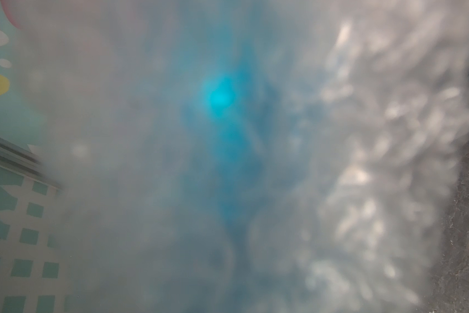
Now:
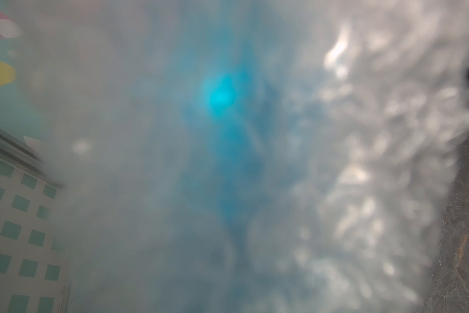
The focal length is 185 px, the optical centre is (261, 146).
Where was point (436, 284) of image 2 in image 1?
[448, 264]
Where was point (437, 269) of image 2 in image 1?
[448, 248]
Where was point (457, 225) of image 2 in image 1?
out of view
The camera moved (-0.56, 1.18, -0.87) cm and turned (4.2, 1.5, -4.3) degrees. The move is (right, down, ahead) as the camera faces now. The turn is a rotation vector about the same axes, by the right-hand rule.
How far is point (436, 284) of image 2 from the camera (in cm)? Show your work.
Same point in image 1: (448, 264)
Lens distortion: small, but non-square pixels can throw off triangulation
Depth by eye ≈ 31.3 cm
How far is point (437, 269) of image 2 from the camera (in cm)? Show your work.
Same point in image 1: (448, 248)
Lens distortion: small, but non-square pixels can throw off triangulation
Depth by eye ≈ 32.4 cm
